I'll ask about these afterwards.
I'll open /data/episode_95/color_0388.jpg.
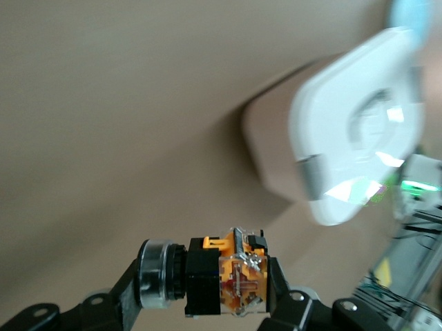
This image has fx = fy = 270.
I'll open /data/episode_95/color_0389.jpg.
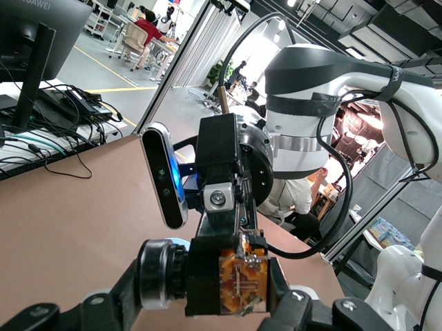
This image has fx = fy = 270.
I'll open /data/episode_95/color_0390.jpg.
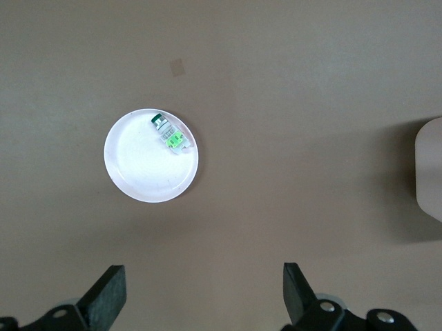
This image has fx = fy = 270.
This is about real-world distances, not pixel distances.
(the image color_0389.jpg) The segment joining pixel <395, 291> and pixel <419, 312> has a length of seven centimetres.
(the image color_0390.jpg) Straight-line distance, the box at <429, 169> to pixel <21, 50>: eighty centimetres.
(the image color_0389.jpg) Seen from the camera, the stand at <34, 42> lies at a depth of seventy-nine centimetres.
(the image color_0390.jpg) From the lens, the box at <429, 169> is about forty-eight centimetres away.
